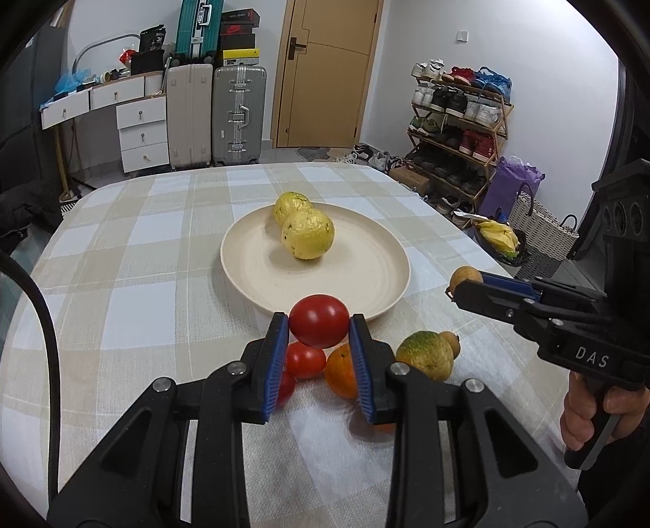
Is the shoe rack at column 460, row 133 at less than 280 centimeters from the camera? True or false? True.
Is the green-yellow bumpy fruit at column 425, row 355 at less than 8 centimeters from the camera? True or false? False.
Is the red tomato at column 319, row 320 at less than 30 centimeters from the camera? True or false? True.
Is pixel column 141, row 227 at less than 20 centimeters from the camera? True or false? False.
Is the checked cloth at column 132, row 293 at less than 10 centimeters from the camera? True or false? False.
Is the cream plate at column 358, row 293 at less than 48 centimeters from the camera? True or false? True.
